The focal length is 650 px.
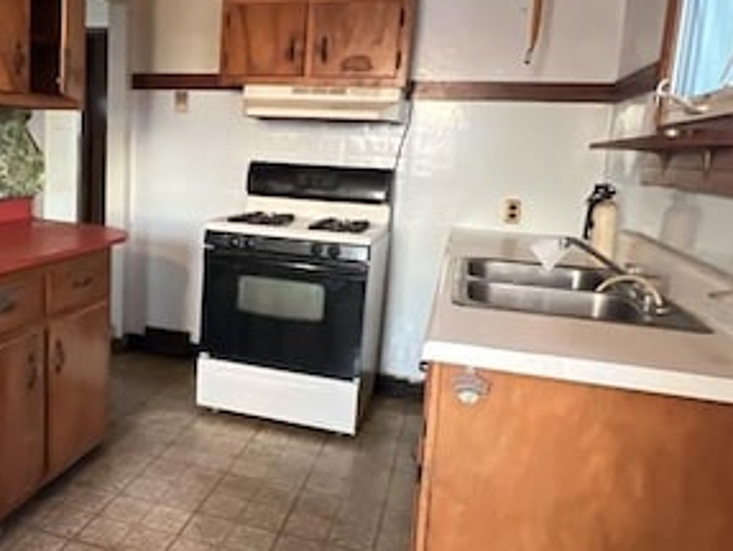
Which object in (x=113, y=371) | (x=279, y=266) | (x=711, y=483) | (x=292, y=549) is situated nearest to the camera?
(x=711, y=483)

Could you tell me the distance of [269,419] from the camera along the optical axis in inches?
123

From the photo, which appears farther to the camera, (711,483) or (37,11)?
(37,11)

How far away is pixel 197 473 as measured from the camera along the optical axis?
256 cm

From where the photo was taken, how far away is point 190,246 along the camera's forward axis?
378 cm

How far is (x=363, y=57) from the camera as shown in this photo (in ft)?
10.1

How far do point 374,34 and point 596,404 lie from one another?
2.24m

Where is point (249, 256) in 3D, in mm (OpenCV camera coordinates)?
(-571, -91, 2958)

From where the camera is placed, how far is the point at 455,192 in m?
3.52

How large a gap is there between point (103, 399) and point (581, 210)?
2.44m

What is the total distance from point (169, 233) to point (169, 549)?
84.7 inches

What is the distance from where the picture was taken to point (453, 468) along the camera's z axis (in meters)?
1.41

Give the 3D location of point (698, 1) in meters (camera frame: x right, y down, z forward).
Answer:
(1.03, -0.90, 2.36)

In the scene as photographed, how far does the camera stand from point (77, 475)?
93.3 inches

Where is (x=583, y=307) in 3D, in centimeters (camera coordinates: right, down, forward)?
(58, 9, 205)

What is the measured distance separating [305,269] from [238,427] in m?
0.83

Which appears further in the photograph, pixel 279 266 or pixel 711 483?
pixel 279 266

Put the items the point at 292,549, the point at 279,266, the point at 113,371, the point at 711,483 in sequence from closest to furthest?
the point at 711,483, the point at 292,549, the point at 279,266, the point at 113,371

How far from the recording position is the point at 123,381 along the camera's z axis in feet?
11.1

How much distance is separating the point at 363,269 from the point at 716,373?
1.71m

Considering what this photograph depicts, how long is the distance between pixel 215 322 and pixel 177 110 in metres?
1.40

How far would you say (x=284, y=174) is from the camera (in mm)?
3516

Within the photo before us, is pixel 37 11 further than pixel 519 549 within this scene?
Yes
